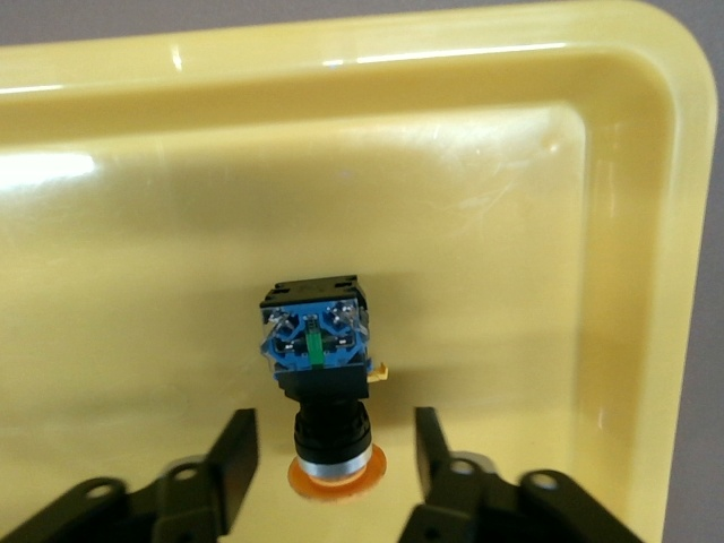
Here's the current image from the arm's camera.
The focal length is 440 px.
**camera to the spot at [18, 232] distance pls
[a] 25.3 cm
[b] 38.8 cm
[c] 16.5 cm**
c

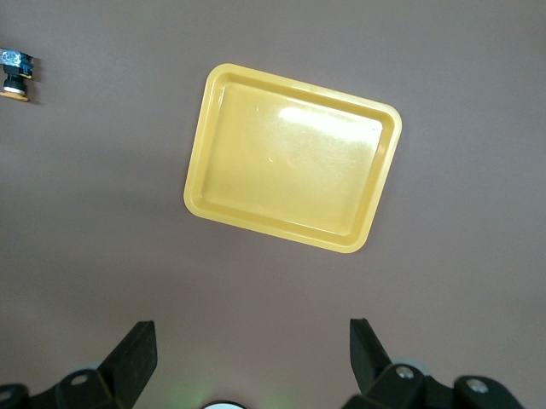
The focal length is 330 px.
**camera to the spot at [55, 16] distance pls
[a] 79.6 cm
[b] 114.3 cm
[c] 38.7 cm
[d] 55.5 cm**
d

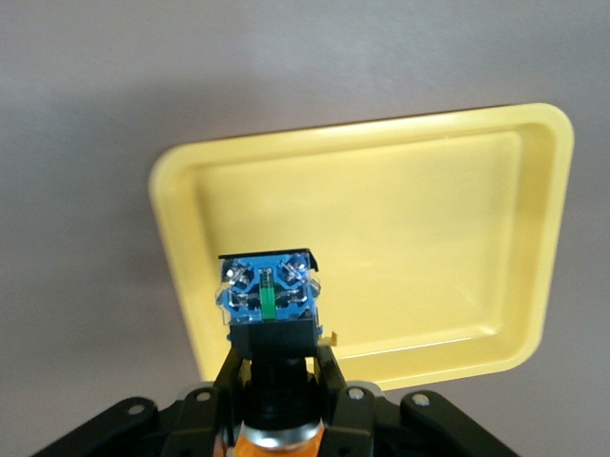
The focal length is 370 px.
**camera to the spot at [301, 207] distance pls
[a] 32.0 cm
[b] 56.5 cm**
a

